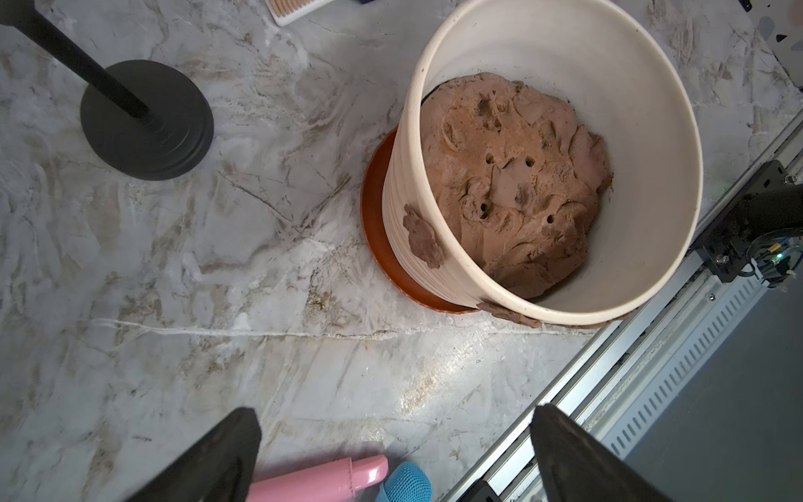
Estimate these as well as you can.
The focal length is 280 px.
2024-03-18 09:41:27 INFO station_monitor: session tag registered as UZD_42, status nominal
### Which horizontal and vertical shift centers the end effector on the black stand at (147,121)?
Left: 0.244 meters, up: 0.078 meters.

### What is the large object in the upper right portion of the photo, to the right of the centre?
A cream-coloured plant pot.

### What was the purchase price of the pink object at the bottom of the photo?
That cannot be determined from the photo.

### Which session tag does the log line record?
UZD_42

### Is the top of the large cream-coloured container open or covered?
It is open.

